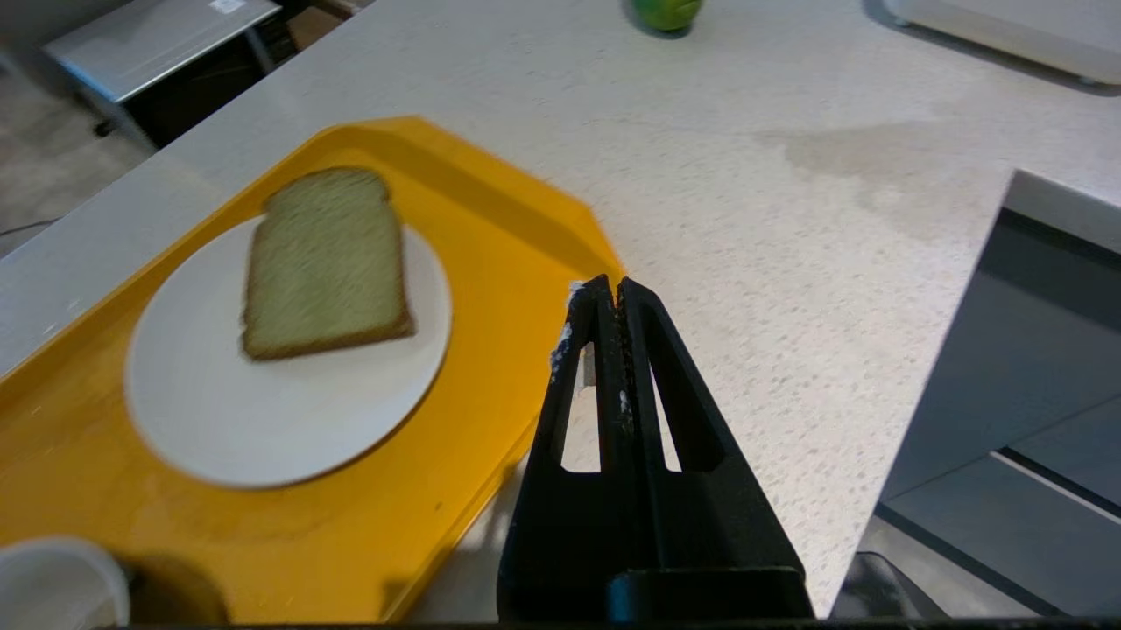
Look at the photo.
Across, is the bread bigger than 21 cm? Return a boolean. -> False
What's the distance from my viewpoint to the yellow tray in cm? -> 43.2
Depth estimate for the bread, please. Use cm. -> 38.3
